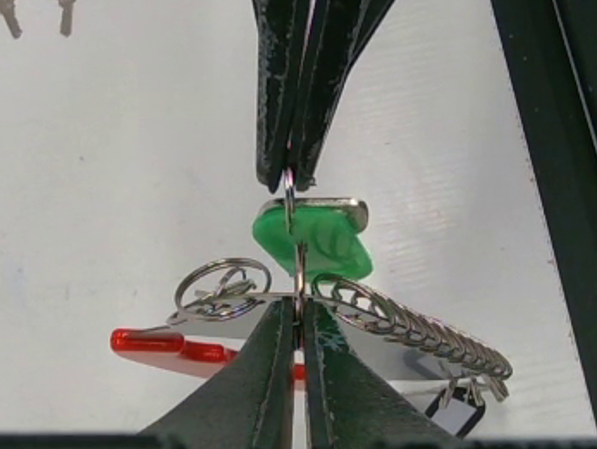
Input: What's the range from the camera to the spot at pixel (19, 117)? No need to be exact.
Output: 0.44 m
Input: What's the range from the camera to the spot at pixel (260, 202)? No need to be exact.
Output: 0.38 m
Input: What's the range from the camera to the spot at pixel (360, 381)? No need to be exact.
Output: 0.10 m
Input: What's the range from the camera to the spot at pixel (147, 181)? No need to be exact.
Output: 0.40 m
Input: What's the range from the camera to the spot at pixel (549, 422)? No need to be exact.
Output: 0.31 m
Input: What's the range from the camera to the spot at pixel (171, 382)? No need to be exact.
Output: 0.36 m
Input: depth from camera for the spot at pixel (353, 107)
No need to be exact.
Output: 0.39 m
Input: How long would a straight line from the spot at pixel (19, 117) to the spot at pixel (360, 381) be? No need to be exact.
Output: 0.40 m
